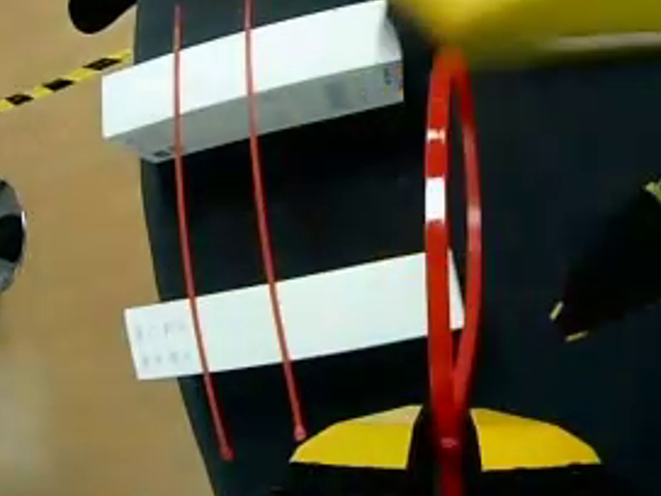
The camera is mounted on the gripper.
I'm trying to figure out how much farther back the spot at pixel (416, 203) is than the spot at pixel (290, 37). Any idea? Give it in meters. Leave out the unit.
0.085

Give me the depth of the spot at pixel (261, 421). Give it in meters. Leave out the unit.
0.510

Could you estimate how far the spot at pixel (88, 69) is from the camera? Give it in meters. Leave out the unit.
1.466

From this vantage point, how far off is the spot at pixel (411, 283)? Give it in meters. Leave out the unit.
0.382

What's the camera's distance to the spot at pixel (61, 168)? Give it in meters. Leave out the unit.
1.457

Checking: how far is the spot at pixel (78, 239) from my camera right now? Give it in meters. Leave out the unit.
1.430

Based on this photo, what's the distance between the spot at pixel (261, 421) and the spot at pixel (290, 37)? Give it in meters. Leave out the unit.
0.368

